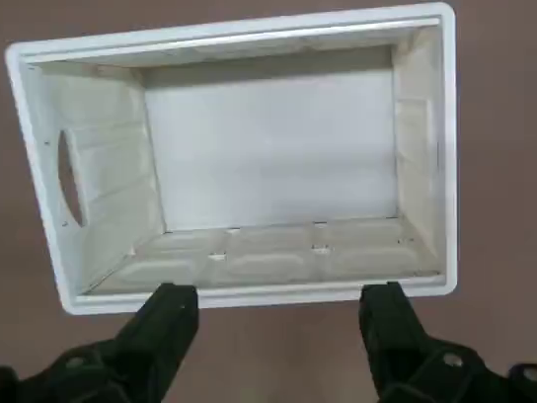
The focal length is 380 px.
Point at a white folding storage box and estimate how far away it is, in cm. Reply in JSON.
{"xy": [258, 161], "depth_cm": 56.3}
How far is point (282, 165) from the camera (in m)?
0.56
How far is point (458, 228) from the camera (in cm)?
60.1
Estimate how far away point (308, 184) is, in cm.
56.6
